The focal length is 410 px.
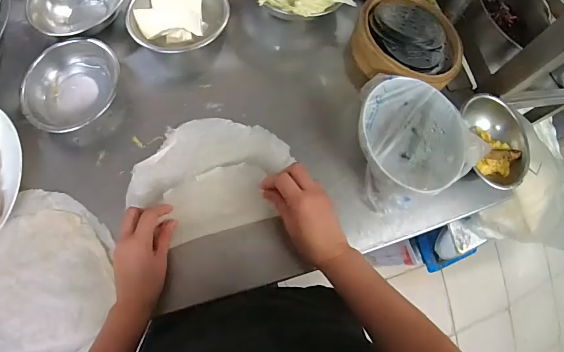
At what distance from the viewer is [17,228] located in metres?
0.496

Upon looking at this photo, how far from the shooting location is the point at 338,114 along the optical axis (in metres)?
0.667

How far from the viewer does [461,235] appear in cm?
83.4

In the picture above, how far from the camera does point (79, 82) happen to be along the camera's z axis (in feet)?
1.794

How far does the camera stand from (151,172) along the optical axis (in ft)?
1.774

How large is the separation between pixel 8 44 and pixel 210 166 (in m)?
0.443

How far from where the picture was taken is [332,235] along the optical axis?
47.4cm

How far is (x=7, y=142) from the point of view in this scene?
0.492 metres

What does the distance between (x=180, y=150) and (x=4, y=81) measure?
1.134 ft

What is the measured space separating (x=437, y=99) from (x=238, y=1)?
371mm

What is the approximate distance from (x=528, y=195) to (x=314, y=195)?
21.23 inches

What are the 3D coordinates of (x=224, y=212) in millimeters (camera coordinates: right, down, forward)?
(-76, 47, 526)

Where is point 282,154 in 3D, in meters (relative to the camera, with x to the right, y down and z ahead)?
(0.001, -0.030, 0.565)

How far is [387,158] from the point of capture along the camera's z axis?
1.766ft

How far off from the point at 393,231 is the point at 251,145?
241mm

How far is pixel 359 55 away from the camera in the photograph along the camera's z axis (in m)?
0.625

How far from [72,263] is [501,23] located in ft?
2.778

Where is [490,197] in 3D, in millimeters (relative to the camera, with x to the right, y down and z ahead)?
(365, 25, 636)
